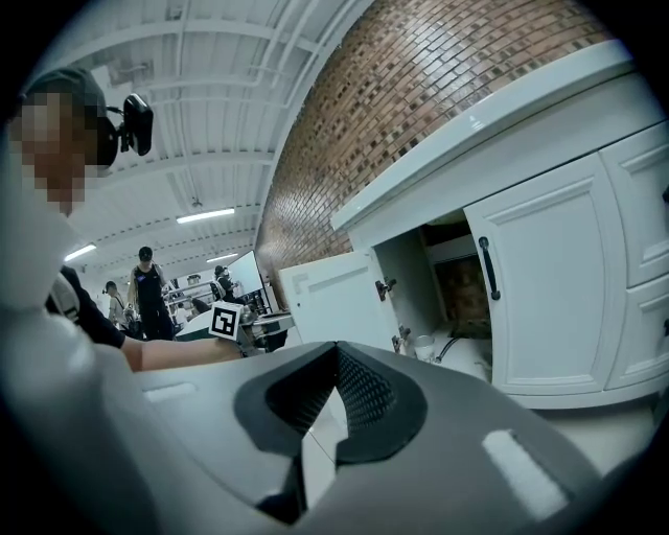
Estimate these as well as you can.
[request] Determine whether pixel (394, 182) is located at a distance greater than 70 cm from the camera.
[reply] No.
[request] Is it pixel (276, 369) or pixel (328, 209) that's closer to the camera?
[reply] pixel (276, 369)
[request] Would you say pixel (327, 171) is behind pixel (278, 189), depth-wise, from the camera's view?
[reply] No.
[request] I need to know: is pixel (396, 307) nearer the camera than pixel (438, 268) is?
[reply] Yes.
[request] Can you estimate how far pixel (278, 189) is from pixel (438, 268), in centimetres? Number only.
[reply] 258.7
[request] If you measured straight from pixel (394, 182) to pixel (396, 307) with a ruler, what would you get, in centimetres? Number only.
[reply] 38.5
